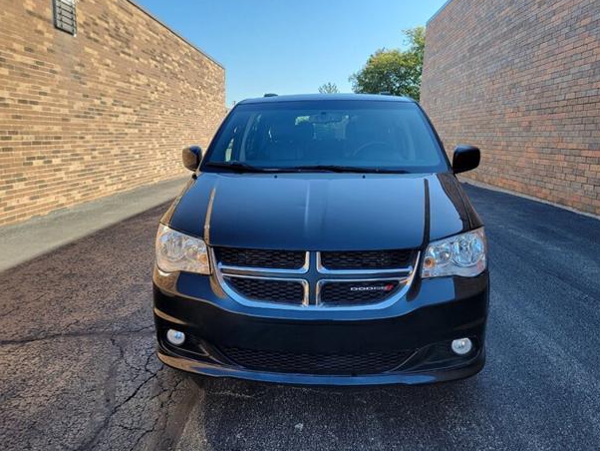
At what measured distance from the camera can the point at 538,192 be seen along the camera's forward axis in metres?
8.11

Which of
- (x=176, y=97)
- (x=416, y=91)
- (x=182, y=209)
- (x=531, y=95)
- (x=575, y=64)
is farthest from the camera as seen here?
(x=416, y=91)

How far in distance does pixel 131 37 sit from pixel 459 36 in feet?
34.6

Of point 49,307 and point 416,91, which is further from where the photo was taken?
point 416,91

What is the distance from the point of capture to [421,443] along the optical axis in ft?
5.91

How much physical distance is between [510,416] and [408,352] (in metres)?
0.75

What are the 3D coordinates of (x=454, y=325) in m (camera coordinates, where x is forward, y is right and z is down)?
(1.77, 0.72, 0.46)

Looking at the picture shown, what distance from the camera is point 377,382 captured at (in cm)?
174

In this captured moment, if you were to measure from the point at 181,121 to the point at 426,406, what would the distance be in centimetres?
1292

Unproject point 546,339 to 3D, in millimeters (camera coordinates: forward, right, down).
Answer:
(2719, 1757, 813)

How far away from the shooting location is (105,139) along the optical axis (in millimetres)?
8012

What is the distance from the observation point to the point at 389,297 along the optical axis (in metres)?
1.74

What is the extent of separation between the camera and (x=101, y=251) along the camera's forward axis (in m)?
4.70

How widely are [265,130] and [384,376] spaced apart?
210 centimetres

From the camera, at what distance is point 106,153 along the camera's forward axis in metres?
8.06

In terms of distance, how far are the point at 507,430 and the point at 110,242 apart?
4815 millimetres

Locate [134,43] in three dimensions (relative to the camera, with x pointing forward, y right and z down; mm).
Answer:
(9250, -3975, -4357)

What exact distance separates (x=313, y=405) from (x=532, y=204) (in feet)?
24.5

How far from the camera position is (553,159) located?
296 inches

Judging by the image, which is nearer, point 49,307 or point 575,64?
point 49,307

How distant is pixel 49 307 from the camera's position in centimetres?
322

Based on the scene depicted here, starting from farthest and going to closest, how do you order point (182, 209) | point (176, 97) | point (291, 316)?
point (176, 97) > point (182, 209) > point (291, 316)

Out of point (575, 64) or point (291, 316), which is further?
point (575, 64)
